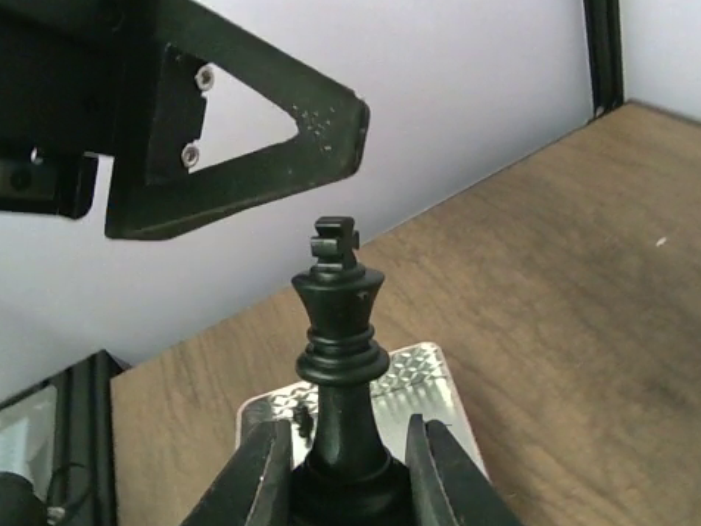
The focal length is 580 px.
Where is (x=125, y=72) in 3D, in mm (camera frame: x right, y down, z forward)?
(-59, -50, 147)

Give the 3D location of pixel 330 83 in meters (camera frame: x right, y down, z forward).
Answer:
(-0.004, -0.036, 0.114)

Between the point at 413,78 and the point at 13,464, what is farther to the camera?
the point at 413,78

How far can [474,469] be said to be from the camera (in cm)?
7.5

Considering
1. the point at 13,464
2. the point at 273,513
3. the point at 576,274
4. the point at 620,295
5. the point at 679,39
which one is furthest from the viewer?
the point at 679,39

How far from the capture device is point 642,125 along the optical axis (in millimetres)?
672

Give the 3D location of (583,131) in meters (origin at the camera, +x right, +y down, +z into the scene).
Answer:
(0.285, -0.160, 0.701)

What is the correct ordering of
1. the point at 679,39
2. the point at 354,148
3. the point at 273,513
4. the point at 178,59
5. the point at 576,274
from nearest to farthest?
the point at 273,513 < the point at 354,148 < the point at 178,59 < the point at 576,274 < the point at 679,39

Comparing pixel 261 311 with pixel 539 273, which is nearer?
pixel 539 273

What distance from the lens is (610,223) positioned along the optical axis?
0.567 metres

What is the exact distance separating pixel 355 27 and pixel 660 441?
483mm

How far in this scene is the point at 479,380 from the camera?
0.476m

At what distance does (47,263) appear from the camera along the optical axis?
61.4 cm

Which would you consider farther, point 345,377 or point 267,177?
point 267,177

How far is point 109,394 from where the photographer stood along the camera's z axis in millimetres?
625

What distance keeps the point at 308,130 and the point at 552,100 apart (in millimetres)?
730

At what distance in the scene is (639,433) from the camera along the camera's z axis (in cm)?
40.0

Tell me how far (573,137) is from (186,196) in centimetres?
65.9

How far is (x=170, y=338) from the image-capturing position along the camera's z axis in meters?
0.717

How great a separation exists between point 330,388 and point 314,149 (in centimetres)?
5.2

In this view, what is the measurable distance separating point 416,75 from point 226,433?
17.57 inches

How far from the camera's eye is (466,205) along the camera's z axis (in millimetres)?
665

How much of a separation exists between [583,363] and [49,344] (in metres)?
0.572
